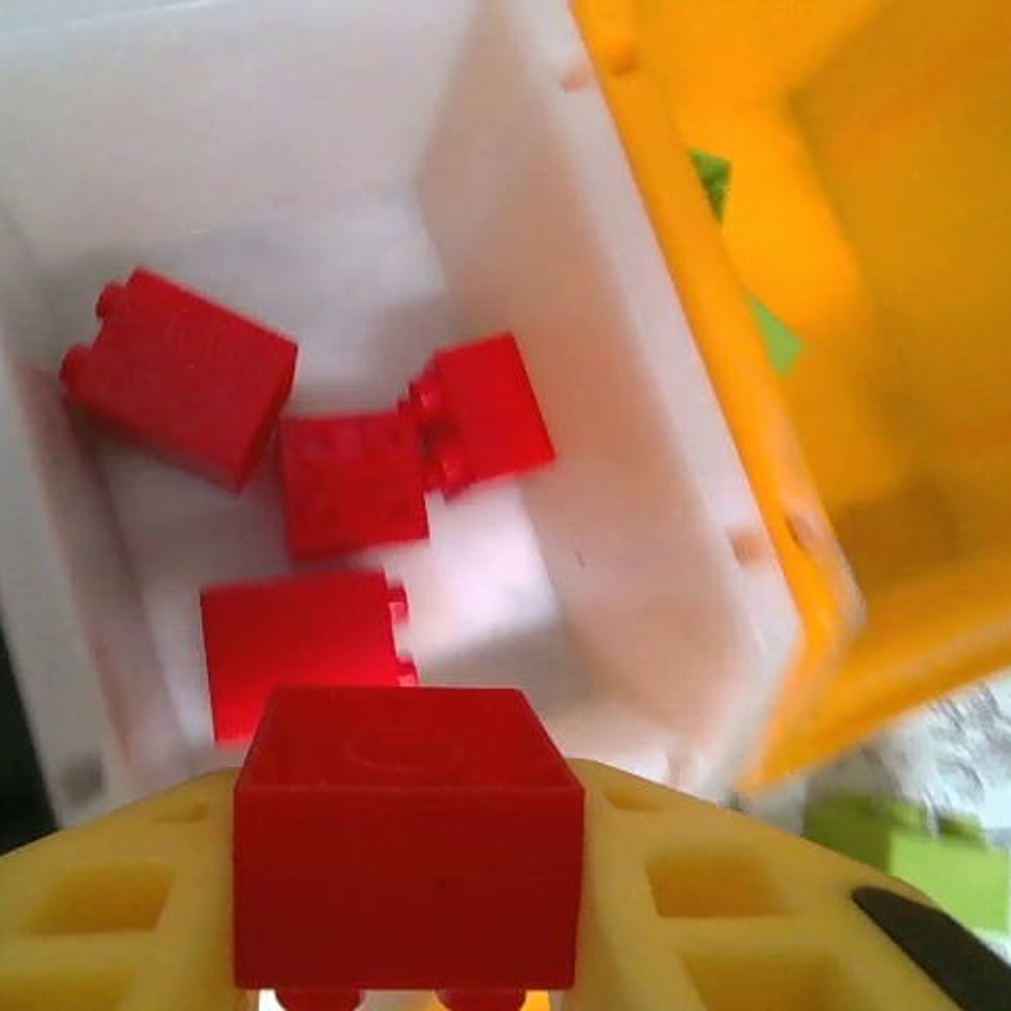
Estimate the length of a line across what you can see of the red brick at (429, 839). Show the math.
Real span ≈ 3.0 cm
Opposite edges: (234, 839), (582, 839)
Span in the image = 582 - 234 = 348 px
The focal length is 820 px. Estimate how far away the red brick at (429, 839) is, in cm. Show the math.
Depth = focal length × real span / span in the image = 820 × 3.0 / 348 = 7.1 cm
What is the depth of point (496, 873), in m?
0.07
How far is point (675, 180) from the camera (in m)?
0.14
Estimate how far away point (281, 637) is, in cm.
16.6
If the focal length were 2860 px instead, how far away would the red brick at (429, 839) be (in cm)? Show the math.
Depth = focal length × real span / span in the image = 2860 × 3.0 / 348 = 24.7 cm
